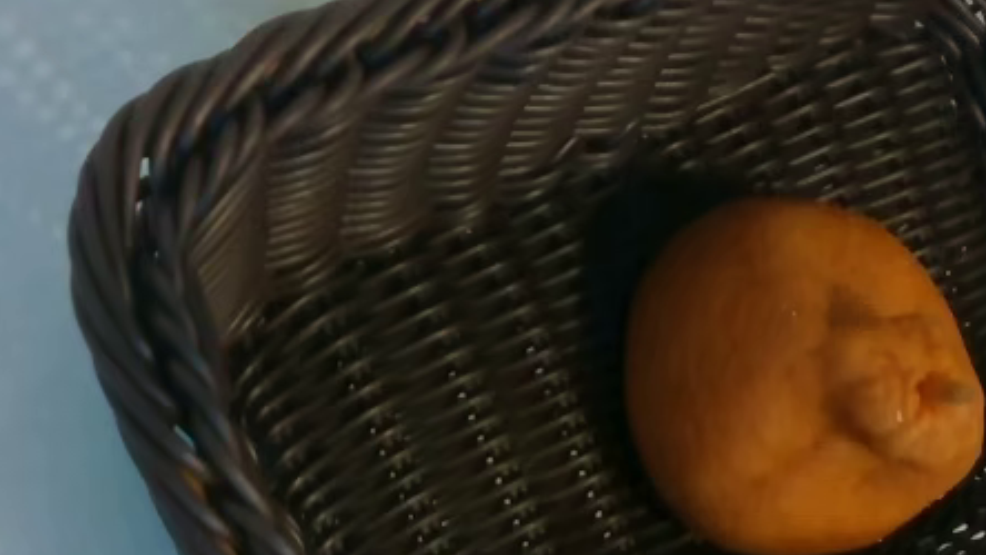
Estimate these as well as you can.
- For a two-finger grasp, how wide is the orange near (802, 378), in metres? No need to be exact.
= 0.09
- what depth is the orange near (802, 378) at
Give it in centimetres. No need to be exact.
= 29
